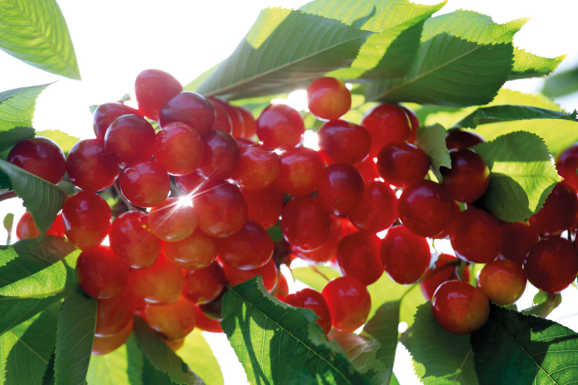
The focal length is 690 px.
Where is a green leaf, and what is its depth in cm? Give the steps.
Pixel: (283, 54)
Edges: (196, 89), (370, 31)
Size in the image = √((370 - 196)² + (89 - 31)²) = 183 px
Actual size ≈ 8.3 cm
Distance = focal length · actual size / size in the image = 690 · 8.3 / 183 = 31.3 cm
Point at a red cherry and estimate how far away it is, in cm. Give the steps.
Pixel: (86, 219)
Edges: (84, 191), (87, 249)
Size in the image = √((87 - 84)² + (249 - 191)²) = 58 px
Actual size ≈ 2.3 cm
Distance = focal length · actual size / size in the image = 690 · 2.3 / 58 = 27.4 cm
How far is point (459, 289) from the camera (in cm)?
29.0
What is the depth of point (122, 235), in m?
0.266
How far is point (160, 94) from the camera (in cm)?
28.8
